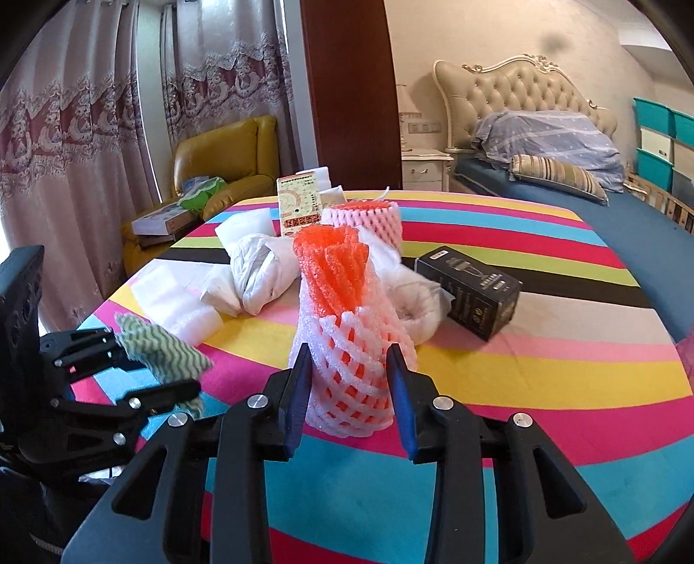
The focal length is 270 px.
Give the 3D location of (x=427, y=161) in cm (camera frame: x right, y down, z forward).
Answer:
(48.6, -78.1, 148.9)

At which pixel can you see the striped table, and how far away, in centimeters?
(541,382), 14.1 centimeters

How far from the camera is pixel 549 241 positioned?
0.296 metres

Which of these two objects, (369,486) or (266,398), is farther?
(369,486)

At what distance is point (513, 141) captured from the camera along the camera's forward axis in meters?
1.190

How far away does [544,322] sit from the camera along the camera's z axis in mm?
185

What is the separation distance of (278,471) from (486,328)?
6.68 inches

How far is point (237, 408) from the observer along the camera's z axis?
0.235ft

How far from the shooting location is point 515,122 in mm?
1151

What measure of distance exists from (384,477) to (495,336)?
0.133 metres

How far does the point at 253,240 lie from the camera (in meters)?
0.234

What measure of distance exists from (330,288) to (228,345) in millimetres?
147

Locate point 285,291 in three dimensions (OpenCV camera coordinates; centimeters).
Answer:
(-6.5, 0.5, 26.7)

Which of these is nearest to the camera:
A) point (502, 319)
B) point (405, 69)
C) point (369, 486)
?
point (369, 486)

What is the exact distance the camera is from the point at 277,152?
5.212 ft

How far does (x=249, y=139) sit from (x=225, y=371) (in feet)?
5.463

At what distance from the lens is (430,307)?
17.3 centimetres

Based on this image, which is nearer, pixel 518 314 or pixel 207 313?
pixel 518 314
